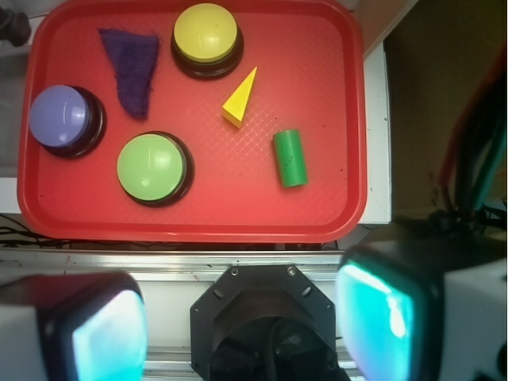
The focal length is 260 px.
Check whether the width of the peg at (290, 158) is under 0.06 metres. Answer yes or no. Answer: Yes
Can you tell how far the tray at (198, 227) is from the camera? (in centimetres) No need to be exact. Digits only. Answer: 30
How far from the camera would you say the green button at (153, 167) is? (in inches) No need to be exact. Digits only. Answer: 11
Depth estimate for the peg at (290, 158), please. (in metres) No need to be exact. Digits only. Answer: 0.28
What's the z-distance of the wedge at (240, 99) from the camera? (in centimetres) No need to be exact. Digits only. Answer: 28
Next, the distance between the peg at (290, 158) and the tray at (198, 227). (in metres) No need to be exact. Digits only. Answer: 0.13
